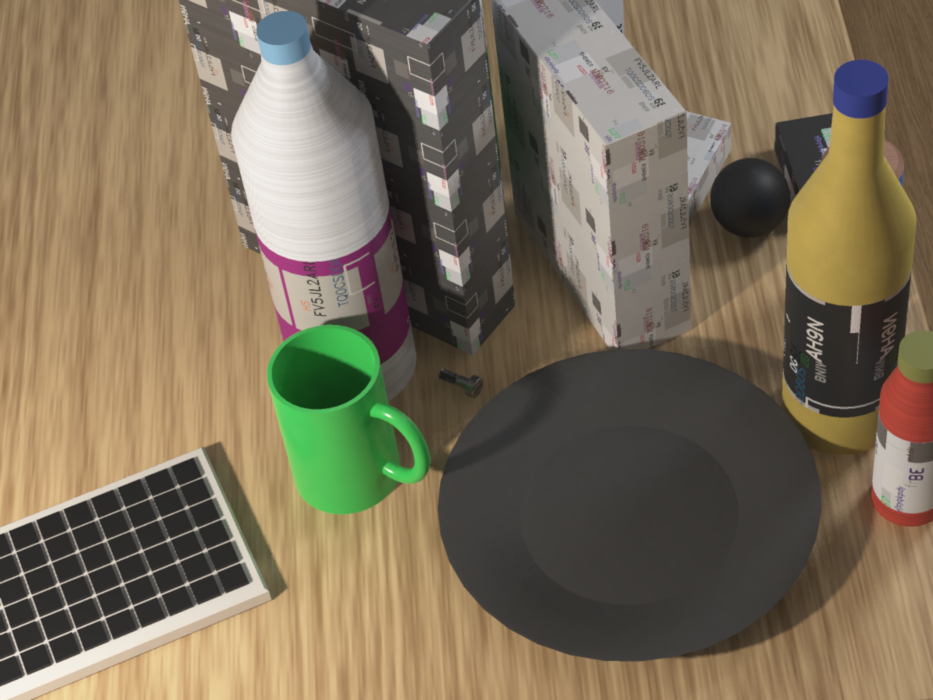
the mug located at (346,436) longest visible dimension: 13 centimeters
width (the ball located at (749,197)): 6 centimeters
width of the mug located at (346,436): 8 centimeters
